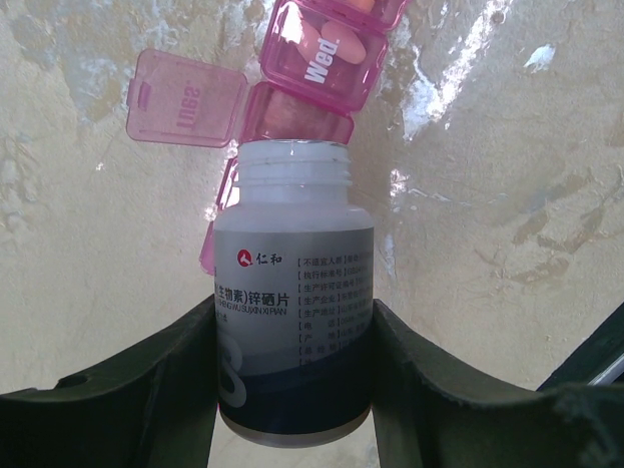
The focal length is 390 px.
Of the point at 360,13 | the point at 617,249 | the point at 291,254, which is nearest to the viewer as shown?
the point at 291,254

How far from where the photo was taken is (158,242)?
0.193 metres

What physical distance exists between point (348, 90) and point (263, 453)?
0.236m

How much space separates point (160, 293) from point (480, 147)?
0.560 feet

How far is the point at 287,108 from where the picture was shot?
0.523 ft

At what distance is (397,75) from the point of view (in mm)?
153

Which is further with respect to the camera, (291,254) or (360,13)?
(360,13)

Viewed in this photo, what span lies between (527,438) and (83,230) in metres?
0.206

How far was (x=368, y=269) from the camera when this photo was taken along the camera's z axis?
118 millimetres

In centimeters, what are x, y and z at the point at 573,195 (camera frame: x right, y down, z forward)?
(11.5, -1.7, 16.9)

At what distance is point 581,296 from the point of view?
191 mm

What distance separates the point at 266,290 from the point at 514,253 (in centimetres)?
13.3

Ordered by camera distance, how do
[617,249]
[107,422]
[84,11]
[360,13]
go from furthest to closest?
[617,249] > [84,11] > [360,13] > [107,422]

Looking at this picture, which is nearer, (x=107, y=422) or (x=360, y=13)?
(x=107, y=422)

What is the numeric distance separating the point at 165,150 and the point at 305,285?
10.5 cm

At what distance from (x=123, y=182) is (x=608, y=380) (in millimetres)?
278

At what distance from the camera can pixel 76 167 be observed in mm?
179

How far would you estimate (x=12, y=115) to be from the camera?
170 mm

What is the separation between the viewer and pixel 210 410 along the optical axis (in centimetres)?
11.8

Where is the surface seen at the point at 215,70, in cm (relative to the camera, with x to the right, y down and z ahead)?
(-3.1, -5.3, 12.6)

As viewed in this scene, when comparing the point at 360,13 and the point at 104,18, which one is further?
the point at 104,18

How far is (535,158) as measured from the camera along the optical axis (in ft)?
0.534

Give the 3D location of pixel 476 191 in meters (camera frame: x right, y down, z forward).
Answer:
(0.073, -0.019, 0.171)
